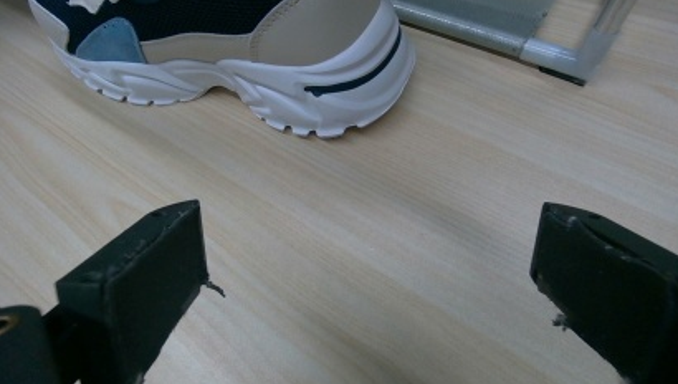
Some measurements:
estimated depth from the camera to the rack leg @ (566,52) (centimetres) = 17.9
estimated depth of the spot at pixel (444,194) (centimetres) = 16.3
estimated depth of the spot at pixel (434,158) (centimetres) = 17.3
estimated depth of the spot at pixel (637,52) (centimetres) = 18.8
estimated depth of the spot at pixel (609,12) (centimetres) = 15.3
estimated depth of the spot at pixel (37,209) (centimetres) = 18.7
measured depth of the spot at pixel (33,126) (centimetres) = 21.6
